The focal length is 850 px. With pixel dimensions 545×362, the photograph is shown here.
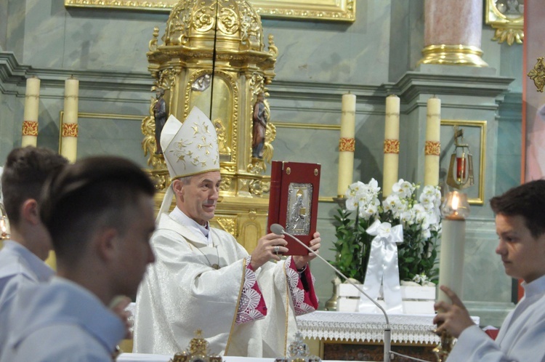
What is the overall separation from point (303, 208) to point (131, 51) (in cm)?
458

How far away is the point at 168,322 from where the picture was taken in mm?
4332

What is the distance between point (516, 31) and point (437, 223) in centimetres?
283

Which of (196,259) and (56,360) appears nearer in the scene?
(56,360)

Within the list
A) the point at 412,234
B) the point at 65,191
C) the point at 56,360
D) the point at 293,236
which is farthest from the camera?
the point at 412,234

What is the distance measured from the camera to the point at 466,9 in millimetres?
8008

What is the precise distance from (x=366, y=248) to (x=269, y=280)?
1.99m

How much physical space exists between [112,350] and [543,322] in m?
1.68

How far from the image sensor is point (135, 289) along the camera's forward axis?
1693 mm

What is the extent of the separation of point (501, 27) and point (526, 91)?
6.71 feet

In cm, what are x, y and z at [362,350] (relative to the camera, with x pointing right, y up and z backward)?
(65, -122, -608)

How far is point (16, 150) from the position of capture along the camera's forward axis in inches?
113

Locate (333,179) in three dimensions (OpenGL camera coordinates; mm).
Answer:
(601, 18, -8281)

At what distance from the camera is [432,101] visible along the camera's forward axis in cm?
736

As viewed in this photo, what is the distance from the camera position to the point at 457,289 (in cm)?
232

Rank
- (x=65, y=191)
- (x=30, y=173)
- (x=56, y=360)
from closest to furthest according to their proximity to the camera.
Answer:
(x=56, y=360) < (x=65, y=191) < (x=30, y=173)

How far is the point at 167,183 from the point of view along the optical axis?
650 cm

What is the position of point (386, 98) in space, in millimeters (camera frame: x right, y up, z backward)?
(1025, 739, -7582)

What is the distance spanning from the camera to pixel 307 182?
4.29 m

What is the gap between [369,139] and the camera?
27.6ft

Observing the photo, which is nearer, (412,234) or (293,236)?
(293,236)

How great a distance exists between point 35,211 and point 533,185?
1740 mm

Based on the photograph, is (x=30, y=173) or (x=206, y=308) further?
(x=206, y=308)
